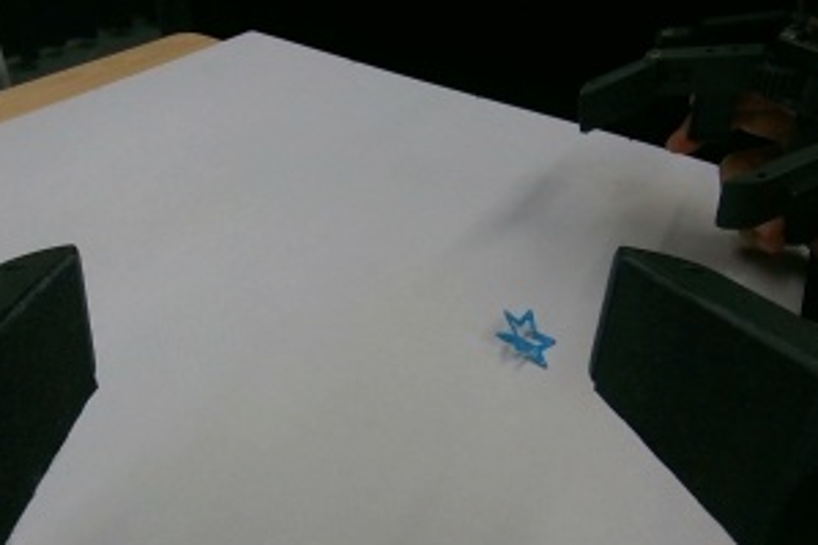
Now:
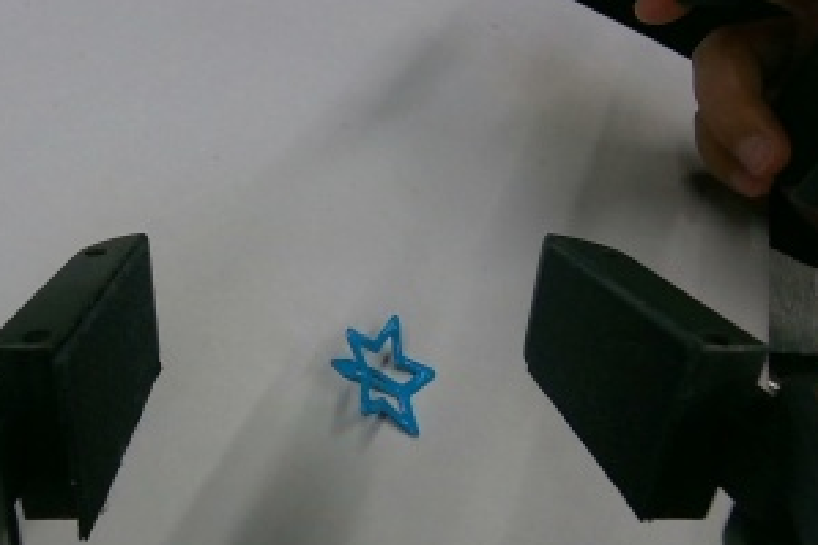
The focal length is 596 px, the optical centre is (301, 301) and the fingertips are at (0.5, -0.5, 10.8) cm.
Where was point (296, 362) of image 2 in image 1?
[474, 334]
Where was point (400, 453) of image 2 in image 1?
[538, 376]
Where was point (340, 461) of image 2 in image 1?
[501, 379]
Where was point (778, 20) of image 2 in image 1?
[766, 147]
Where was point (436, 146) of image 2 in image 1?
[551, 233]
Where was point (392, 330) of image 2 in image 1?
[529, 316]
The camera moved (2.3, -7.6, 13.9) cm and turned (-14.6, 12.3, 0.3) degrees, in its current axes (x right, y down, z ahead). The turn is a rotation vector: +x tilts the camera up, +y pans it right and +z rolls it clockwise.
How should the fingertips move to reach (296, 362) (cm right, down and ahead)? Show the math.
Same point in image 1: (474, 334)
Lens distortion: small
Corrected for the turn = (474, 334) rotated by (14.6, -12.3, -0.3) degrees = (343, 181)
Shift in y = 181 - 362 = -181 px
Pixels from centre = 181 - 301 = -120 px
Depth = (focal length * move down - pixels from centre * move ahead) / shift = (596 * (-7.6) - (-120) * 13.9) / (-181) = (-4529.6 - (-1668)) / (-181) = -2861.6 / (-181) = 15.8 cm
Right of the camera = (x - centre x) * depth / focal length = (296 - 301) * 15.8 / 596 = -0.1 cm
Down from the camera = (y - centre y) * depth / focal length = (362 - 301) * 15.8 / 596 = 1.6 cm
From the fingertips = (right, down, depth) - fingertips = (-0.1, 1.6, 15.8) - (0.5, -0.5, 10.8) = (-0.6, 2.1, 5.0) cm
Between the fingers? no
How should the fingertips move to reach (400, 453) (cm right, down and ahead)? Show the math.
Same point in image 1: (538, 376)
Lens distortion: small
Corrected for the turn = (538, 376) rotated by (14.6, -12.3, -0.3) degrees = (399, 222)
Shift in y = 222 - 453 = -231 px
Pixels from centre = 222 - 301 = -79 px
Depth = (focal length * move down - pixels from centre * move ahead) / shift = (596 * (-7.6) - (-79) * 13.9) / (-231) = (-4529.6 - (-1098.1)) / (-231) = -3431.5 / (-231) = 14.9 cm
Right of the camera = (x - centre x) * depth / focal length = (400 - 301) * 14.9 / 596 = 2.5 cm
Down from the camera = (y - centre y) * depth / focal length = (453 - 301) * 14.9 / 596 = 3.8 cm
From the fingertips = (right, down, depth) - fingertips = (2.5, 3.8, 14.9) - (0.5, -0.5, 10.8) = (2.0, 4.3, 4.1) cm
Between the fingers? no
